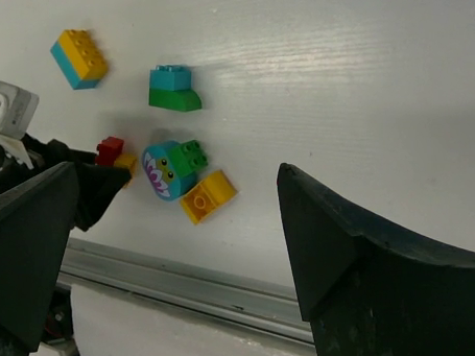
| forward gap from the gripper tips along the gripper's axis to the small green brick at (x=188, y=159) | 16 centimeters |
| the yellow brick at (x=91, y=66) left or right of hand | left |
| axial distance tip to the yellow brick at (x=91, y=66) | 28 centimeters |
